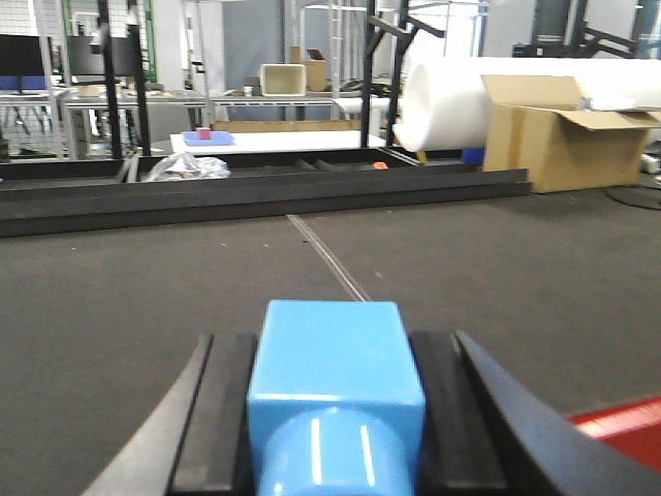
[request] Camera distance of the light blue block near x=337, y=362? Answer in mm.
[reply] around 94 mm
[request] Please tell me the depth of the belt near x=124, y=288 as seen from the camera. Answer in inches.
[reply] around 34.3 in
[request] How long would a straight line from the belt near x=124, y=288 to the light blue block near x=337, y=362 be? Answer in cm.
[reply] around 85.6 cm
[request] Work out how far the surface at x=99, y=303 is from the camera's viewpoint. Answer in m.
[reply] around 0.825 m
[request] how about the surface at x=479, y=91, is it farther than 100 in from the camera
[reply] no
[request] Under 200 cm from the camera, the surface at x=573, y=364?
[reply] yes
